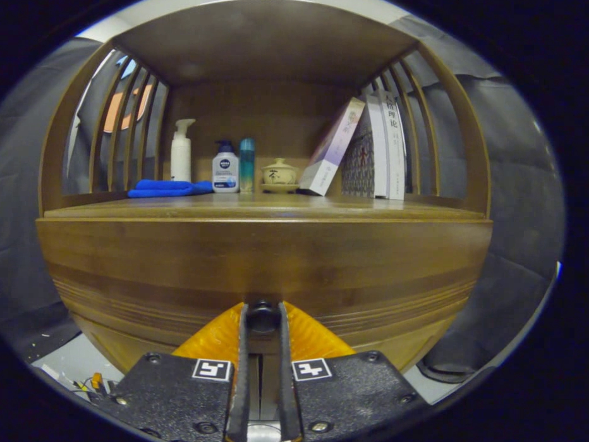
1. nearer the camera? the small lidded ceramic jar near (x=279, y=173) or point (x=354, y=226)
point (x=354, y=226)
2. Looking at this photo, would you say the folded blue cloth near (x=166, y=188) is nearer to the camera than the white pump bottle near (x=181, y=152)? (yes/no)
yes
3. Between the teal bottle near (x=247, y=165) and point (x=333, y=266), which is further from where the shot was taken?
the teal bottle near (x=247, y=165)
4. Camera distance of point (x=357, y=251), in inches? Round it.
around 6 in
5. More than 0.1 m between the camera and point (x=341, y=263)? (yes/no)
yes
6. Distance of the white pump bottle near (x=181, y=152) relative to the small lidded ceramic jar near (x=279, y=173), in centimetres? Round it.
around 22 cm
